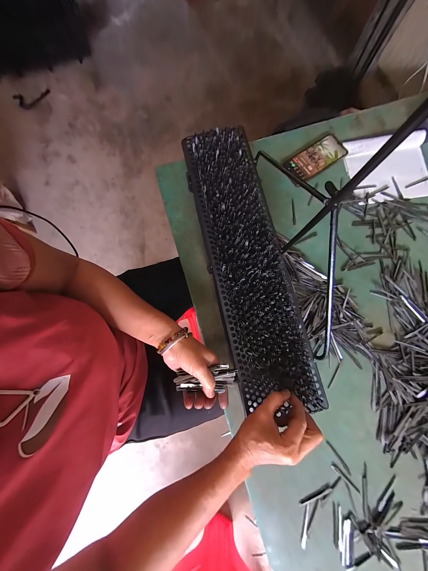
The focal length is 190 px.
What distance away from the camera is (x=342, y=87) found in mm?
846

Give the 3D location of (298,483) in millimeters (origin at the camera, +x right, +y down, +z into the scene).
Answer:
(164, 385, 366)

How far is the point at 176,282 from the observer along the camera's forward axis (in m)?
0.60

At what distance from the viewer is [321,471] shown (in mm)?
366

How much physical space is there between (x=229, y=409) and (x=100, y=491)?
36.79 inches

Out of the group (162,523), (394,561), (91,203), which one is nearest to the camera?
(162,523)

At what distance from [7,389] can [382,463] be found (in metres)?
0.61

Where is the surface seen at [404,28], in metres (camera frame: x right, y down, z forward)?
(0.763, -1.026, 0.753)

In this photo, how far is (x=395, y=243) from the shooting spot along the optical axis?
1.473 feet

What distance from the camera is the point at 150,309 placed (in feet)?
1.04

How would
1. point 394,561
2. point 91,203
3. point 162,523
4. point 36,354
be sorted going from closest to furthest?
point 36,354 < point 162,523 < point 394,561 < point 91,203

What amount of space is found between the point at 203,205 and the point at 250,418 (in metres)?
0.40

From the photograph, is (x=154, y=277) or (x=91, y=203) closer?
(x=154, y=277)

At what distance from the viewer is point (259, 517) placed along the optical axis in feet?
1.19

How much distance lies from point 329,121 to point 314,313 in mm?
519

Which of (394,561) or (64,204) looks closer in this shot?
(394,561)

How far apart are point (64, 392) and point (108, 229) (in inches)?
45.94

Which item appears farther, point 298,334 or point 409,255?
point 409,255

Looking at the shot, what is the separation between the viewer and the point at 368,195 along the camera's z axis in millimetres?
471

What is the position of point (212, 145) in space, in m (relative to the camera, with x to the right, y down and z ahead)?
(-0.002, -0.299, 0.403)

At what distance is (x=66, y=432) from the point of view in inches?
7.63

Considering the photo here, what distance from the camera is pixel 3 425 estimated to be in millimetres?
167

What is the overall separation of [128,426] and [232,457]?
204 mm
